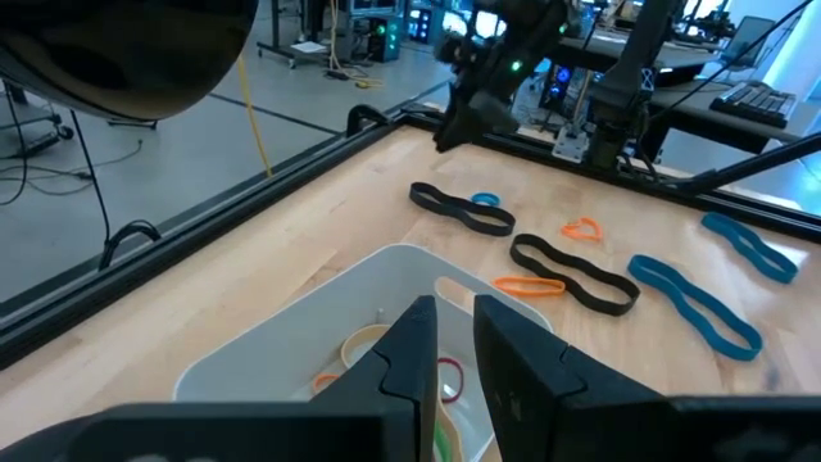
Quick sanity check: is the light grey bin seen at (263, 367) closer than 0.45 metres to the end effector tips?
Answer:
Yep
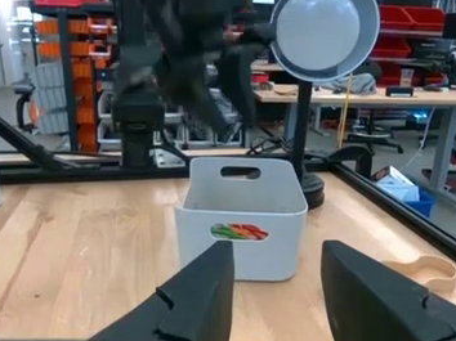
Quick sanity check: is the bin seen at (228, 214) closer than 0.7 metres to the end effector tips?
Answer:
Yep
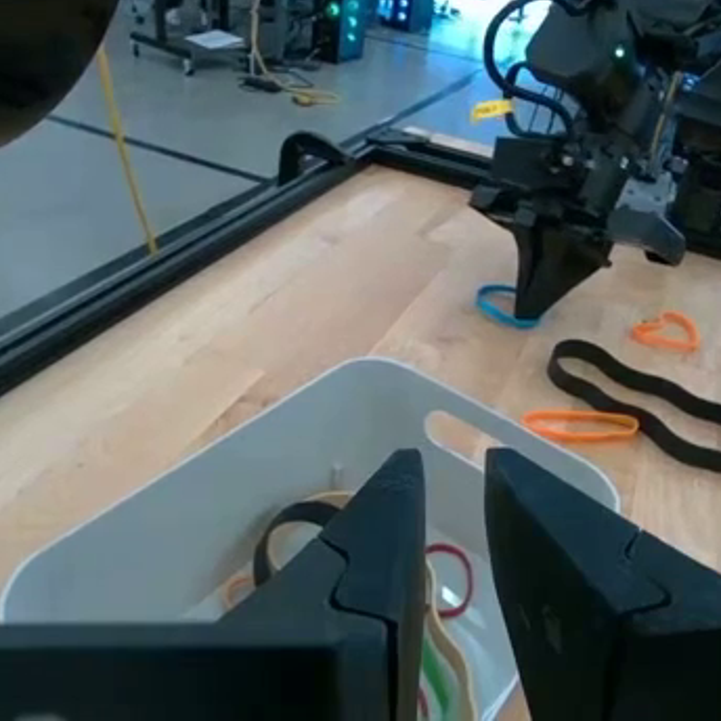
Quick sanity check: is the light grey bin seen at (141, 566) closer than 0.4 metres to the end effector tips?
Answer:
Yep
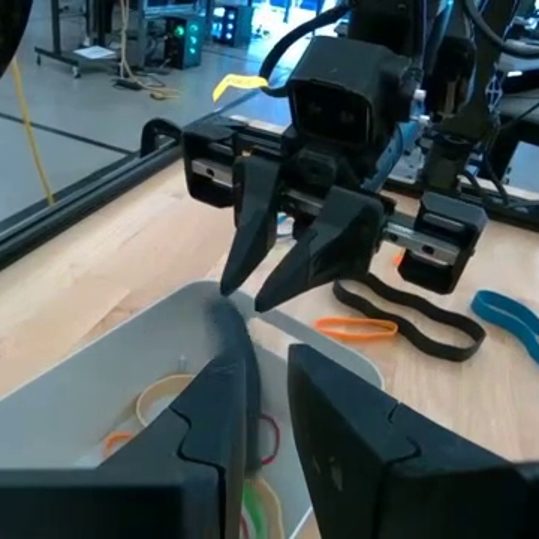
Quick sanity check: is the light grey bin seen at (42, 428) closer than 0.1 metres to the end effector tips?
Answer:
Nope
